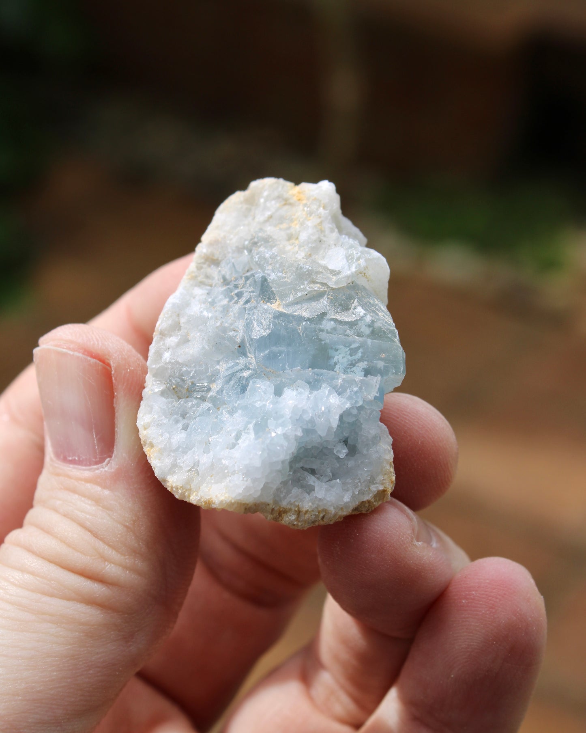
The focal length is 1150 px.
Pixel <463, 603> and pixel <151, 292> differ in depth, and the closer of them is pixel <463, 603>.
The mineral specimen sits 6 in from the camera.
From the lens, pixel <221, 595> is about 8 in away.
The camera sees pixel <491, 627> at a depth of 6 in.
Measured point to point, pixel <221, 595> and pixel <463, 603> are 2 in apart.
